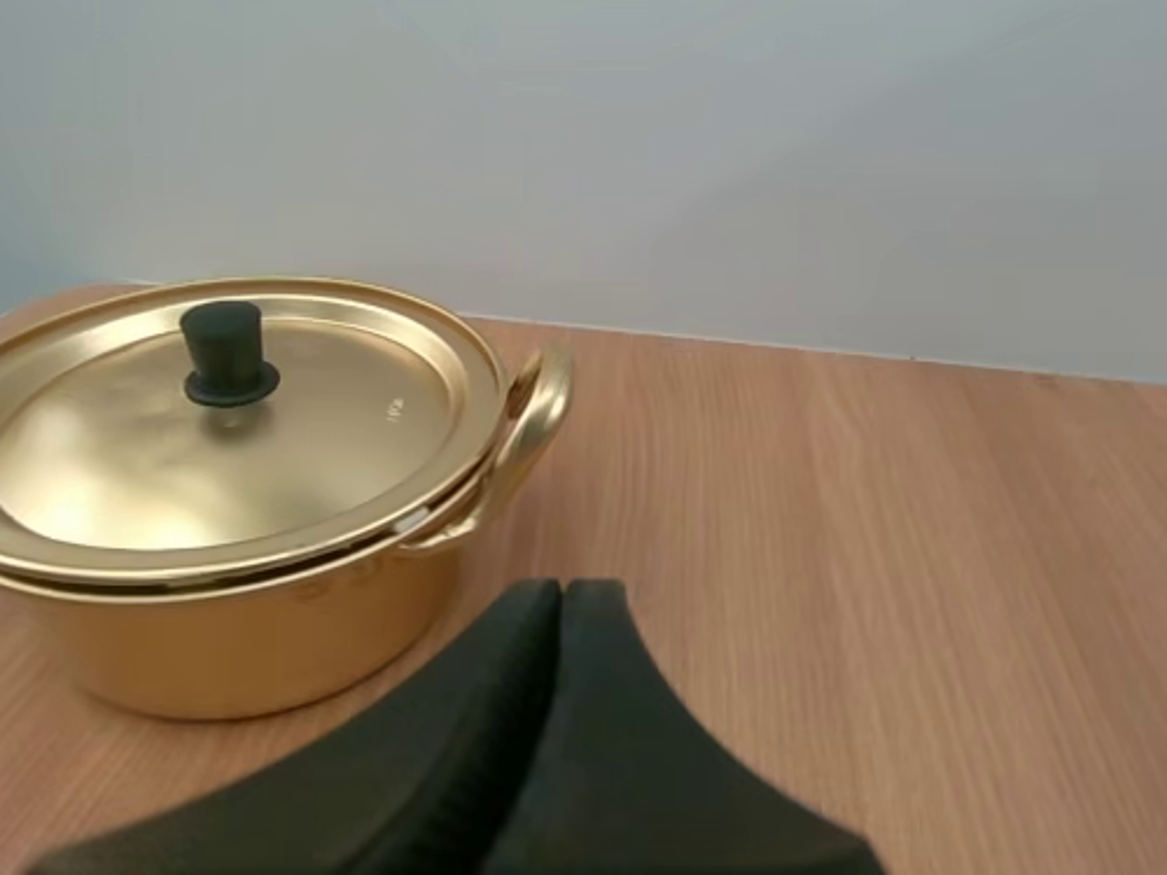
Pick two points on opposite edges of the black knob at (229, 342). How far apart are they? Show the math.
Physical size ~ 2.9 cm
Edges: (226, 303), (234, 407)
Size in pixels = sqrt((234 - 226)**2 + (407 - 303)**2) = 104 px
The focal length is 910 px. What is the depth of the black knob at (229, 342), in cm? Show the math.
Depth = focal length * physical size / size in pixels = 910 * 2.9 / 104 = 25.4 cm
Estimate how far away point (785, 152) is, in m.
0.447
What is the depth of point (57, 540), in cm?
21.1
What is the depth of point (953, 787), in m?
0.264
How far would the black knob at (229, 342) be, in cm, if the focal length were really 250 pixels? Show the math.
Depth = focal length * physical size / size in pixels = 250 * 2.9 / 104 = 7.0 cm
